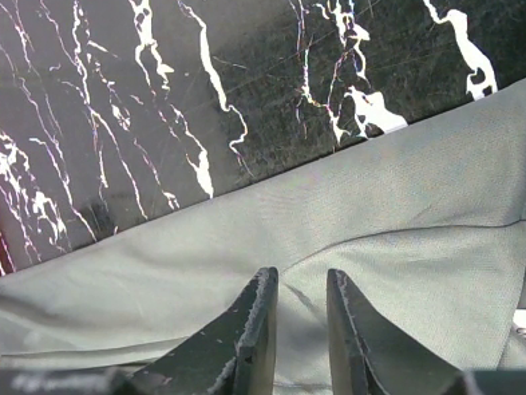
left or right the grey cloth at (454,217)	right
